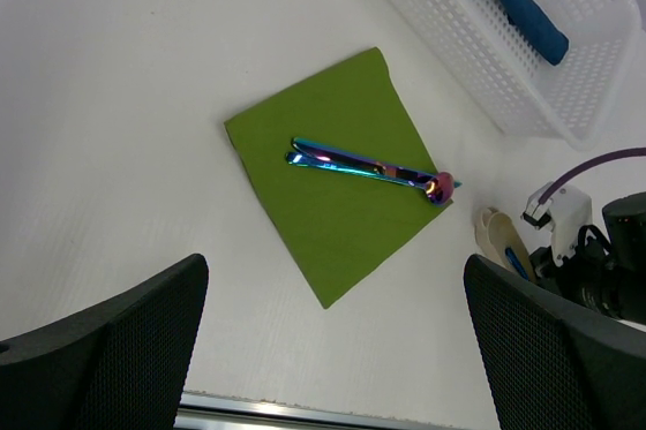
Query: How far sideways must you move the gripper to be aligned with the white basket @ (493, 70)? Measure in centimetres.
Result: right 16.4
Query: Along the gripper's pointing direction, would the white basket @ (493, 70) lie beyond a 80 centimeters advance? Reply YES or NO.
Result: NO.
